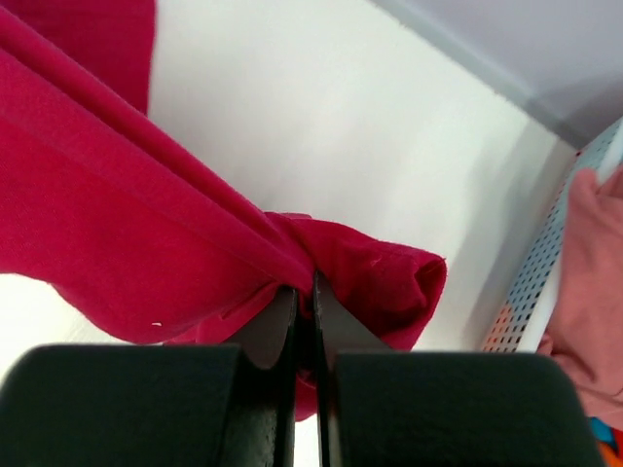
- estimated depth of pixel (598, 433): 301 mm
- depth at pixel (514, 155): 419 mm
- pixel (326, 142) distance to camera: 379 mm
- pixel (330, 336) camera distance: 85 mm
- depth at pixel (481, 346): 369 mm
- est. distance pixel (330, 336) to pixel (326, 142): 316 mm
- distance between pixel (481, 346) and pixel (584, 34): 312 mm
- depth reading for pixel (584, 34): 356 mm
